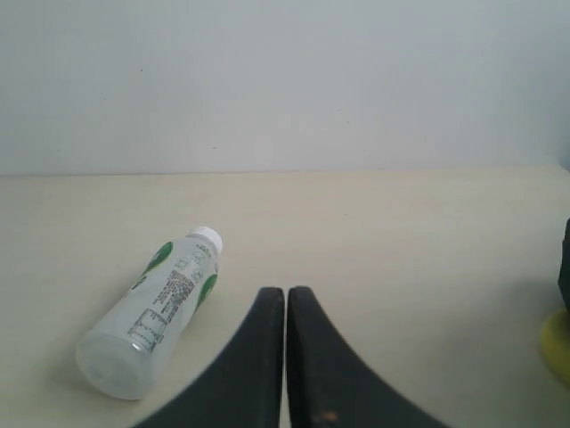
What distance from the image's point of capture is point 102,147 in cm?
68.3

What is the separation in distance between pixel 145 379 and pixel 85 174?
47.8cm

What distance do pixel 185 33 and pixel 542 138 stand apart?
21.35 inches

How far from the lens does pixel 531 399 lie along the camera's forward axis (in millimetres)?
331

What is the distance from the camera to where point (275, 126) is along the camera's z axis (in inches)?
26.03

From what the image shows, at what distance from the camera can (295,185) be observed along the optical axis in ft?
2.150

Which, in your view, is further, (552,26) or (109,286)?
(552,26)

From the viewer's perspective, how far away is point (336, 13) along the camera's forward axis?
0.579 metres

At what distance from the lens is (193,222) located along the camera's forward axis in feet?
1.862

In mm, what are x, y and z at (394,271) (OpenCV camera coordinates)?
(118, 80, 469)

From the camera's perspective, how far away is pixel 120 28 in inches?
23.34

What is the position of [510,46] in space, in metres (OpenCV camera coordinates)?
(0.306, -0.202, 0.597)

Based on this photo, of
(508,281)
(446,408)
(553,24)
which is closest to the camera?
(446,408)

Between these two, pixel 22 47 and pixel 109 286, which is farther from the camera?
pixel 22 47

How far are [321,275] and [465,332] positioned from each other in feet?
0.480

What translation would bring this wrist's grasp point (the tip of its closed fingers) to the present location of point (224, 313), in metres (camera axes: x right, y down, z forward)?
(-0.058, 0.077, 0.297)

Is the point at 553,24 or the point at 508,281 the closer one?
the point at 508,281

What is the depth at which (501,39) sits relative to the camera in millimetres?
593

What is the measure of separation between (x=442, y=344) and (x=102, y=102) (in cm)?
54.9

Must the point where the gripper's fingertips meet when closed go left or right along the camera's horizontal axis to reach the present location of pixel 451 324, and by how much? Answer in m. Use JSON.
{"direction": "right", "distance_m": 0.150}

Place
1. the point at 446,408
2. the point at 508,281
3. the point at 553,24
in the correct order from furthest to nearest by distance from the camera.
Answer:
the point at 553,24
the point at 508,281
the point at 446,408

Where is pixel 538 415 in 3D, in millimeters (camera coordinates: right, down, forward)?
(184, 158, 320)

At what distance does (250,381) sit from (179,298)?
0.969 ft

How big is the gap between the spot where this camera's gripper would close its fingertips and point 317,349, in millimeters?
37

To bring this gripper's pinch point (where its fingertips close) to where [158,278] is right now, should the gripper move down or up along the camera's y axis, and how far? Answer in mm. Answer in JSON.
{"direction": "down", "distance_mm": 33}

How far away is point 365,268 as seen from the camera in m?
0.473

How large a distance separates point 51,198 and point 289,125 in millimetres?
360
